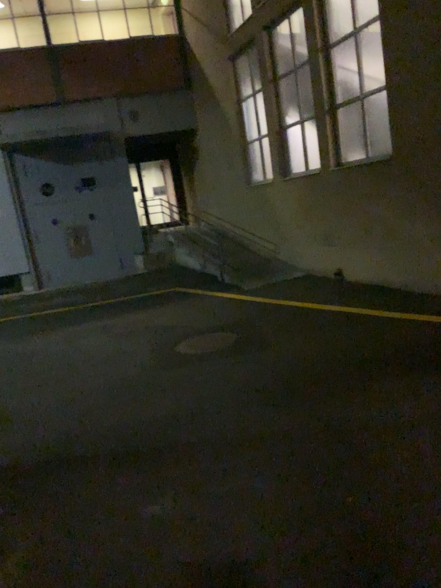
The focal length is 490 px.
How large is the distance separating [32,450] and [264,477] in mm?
1816

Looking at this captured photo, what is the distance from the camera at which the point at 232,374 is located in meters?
4.50

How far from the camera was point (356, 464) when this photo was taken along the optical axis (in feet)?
8.89

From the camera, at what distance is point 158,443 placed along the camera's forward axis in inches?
133

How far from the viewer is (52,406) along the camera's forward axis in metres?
4.41

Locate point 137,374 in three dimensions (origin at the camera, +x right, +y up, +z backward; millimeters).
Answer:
(-832, -885, -4973)

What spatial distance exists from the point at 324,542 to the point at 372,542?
204 mm

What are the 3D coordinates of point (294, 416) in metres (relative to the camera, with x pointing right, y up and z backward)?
(0.52, -0.90, -3.44)

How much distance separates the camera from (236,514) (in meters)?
2.44

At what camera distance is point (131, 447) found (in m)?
3.37

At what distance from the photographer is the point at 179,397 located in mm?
4164

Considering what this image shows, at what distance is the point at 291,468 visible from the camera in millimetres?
2766

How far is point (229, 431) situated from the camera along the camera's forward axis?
3357mm

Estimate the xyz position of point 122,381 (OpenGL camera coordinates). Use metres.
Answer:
(-0.97, -0.93, -4.85)

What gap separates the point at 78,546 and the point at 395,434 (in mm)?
1885

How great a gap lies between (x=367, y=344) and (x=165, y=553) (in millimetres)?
3006
